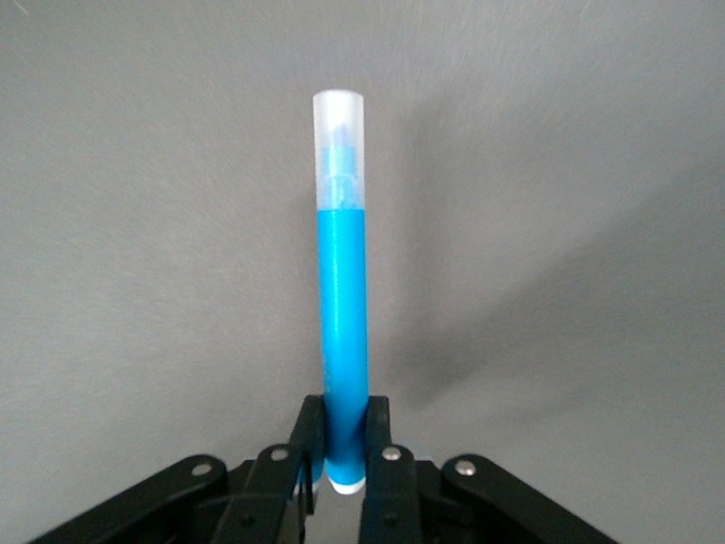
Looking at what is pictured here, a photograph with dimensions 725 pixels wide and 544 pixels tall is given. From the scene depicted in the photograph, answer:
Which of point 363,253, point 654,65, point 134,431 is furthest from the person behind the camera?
point 134,431

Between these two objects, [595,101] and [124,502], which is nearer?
[124,502]

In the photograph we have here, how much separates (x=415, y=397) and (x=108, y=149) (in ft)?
0.584

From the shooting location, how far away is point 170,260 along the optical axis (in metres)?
0.198

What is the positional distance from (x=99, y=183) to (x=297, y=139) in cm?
9.1

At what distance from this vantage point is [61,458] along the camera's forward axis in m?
0.215

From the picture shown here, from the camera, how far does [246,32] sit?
0.600ft

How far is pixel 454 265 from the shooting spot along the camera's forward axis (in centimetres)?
19.6

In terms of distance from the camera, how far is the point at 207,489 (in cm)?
10.6

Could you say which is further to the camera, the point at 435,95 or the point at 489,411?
the point at 489,411

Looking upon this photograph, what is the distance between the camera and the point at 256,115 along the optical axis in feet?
0.616

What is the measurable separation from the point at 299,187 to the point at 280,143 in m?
0.020

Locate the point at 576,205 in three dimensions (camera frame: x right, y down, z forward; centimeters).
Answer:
(9.2, -3.0, 19.1)

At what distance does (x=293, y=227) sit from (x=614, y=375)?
0.535 feet

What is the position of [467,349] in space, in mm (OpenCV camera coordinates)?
(47, 35, 202)

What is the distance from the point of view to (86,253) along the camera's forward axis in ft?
0.652

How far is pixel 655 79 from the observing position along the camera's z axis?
182mm

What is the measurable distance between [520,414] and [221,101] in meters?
0.196

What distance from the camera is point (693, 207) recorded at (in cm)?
19.0

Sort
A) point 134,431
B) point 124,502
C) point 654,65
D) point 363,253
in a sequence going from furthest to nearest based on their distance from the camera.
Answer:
point 134,431
point 654,65
point 363,253
point 124,502

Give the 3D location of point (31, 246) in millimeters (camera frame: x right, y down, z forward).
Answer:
(-153, -12, 199)

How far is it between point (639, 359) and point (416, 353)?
0.104 metres

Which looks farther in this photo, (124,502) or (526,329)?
(526,329)
